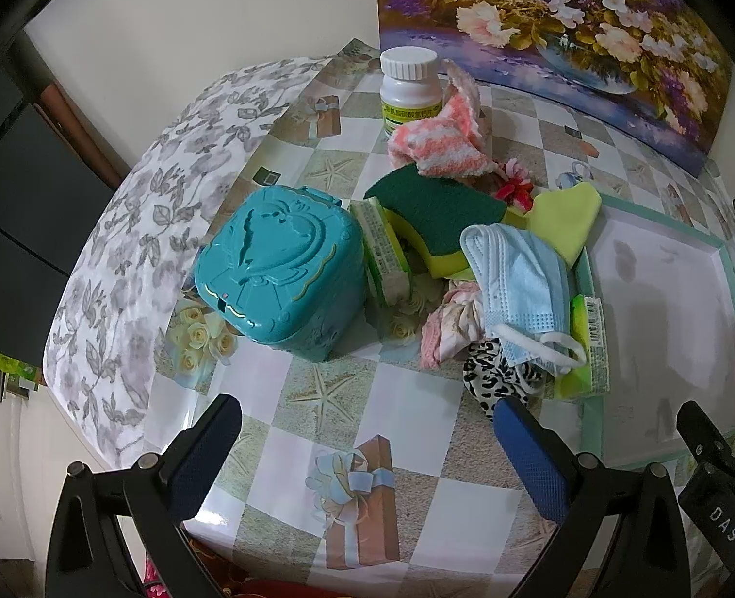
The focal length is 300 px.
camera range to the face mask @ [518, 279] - 15.3 cm
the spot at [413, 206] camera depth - 20.8 cm
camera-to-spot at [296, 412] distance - 19.5 cm
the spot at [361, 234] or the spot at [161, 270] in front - The spot at [361, 234]
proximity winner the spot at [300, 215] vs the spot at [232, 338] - The spot at [300, 215]
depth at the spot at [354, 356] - 20.6 cm
